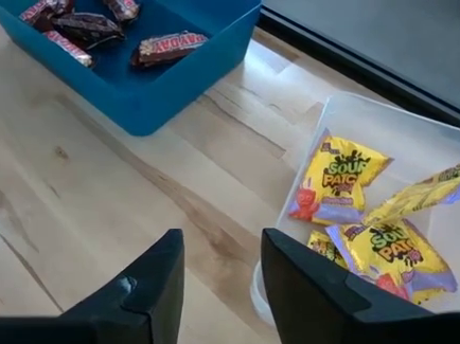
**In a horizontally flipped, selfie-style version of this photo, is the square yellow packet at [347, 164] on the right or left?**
left

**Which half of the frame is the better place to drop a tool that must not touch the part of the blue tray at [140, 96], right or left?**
right

